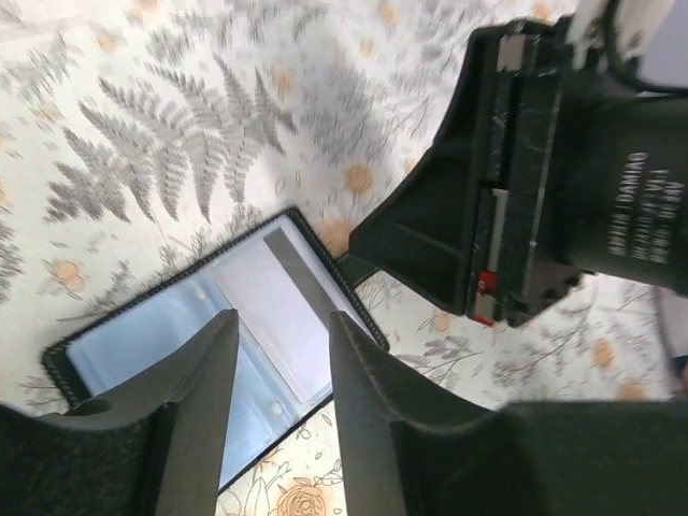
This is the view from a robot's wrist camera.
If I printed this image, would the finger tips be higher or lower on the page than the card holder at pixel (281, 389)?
Higher.
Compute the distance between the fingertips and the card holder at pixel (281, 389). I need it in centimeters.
Roughly 11.1 cm.
